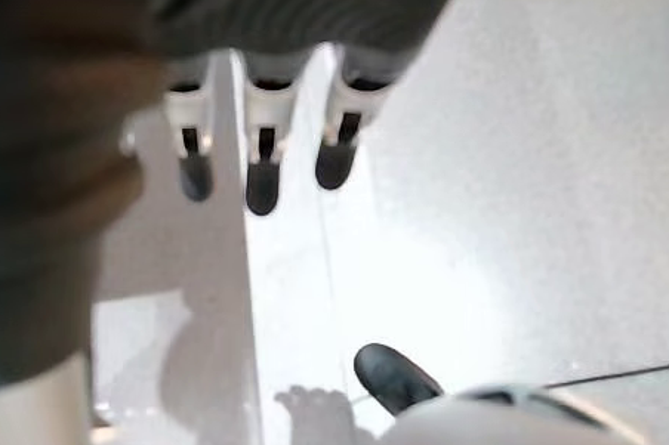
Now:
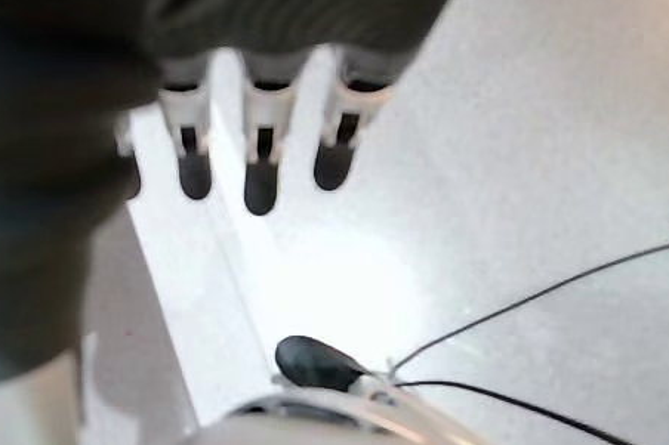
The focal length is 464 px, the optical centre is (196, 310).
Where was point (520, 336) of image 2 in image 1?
[627, 406]
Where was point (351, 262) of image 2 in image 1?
[460, 285]
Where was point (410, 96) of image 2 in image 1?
[571, 128]
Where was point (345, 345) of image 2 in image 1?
[431, 368]
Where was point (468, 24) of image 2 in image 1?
[653, 66]
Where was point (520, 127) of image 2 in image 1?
out of view
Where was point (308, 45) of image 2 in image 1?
on the gripper
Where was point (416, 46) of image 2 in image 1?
on the gripper
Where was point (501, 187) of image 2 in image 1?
[648, 245]
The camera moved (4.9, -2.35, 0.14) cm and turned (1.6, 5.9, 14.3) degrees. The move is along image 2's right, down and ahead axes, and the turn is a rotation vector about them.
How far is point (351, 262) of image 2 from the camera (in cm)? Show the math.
In image 1: (460, 285)
Lens distortion: small
Corrected for the turn = (460, 285) rotated by (-1.6, -5.9, -14.3) degrees = (388, 243)
Disparity in x = 388 - 351 = 37 px
Pixels from centre = 388 - 196 = 192 px
Depth = (focal length * move right - pixels from centre * move ahead) / disparity = (464 * 4.9 - 192 * 0.14) / 37 = (2273.6 - 26.88) / 37 = 2246.72 / 37 = 60.7 cm
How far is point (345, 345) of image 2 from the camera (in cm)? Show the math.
In image 1: (431, 368)
Lens distortion: small
Corrected for the turn = (431, 368) rotated by (-1.6, -5.9, -14.3) degrees = (383, 327)
Disparity in x = 383 - 345 = 38 px
Pixels from centre = 383 - 196 = 187 px
Depth = (focal length * move right - pixels from centre * move ahead) / disparity = (464 * 4.9 - 187 * 0.14) / 38 = (2273.6 - 26.18) / 38 = 2247.42 / 38 = 59.1 cm
